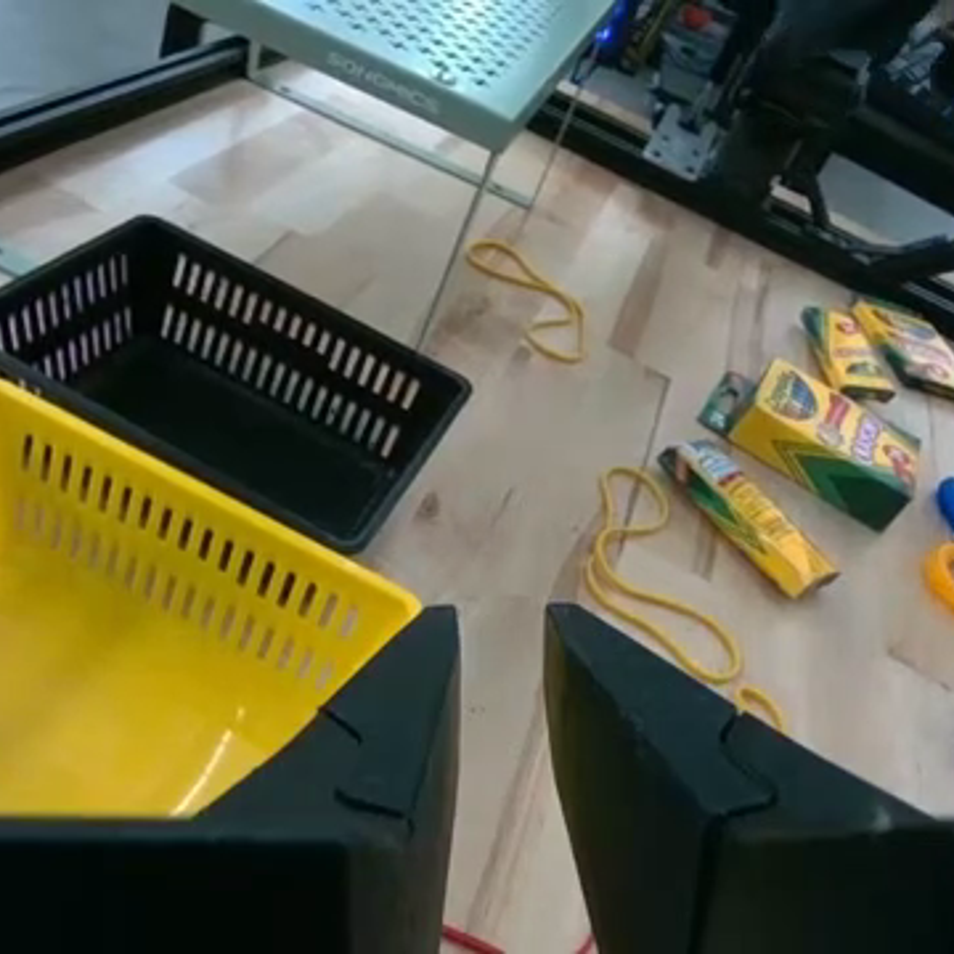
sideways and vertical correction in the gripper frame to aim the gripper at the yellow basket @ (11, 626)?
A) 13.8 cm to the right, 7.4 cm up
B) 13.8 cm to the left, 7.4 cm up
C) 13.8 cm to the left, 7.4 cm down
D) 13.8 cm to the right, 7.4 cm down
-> C
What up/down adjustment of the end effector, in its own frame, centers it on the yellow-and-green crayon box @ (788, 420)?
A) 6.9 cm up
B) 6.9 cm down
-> B
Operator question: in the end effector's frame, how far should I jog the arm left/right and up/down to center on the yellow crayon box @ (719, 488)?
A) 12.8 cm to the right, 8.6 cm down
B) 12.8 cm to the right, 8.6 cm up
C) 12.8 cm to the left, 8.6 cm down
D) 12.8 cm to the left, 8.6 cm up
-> A
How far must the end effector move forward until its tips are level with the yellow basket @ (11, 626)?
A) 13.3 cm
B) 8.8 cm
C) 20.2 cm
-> A
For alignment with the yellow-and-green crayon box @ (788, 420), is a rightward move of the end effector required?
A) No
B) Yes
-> B
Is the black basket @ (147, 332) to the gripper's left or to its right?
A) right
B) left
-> B
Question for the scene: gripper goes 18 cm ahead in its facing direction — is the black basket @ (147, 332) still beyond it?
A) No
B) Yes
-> B
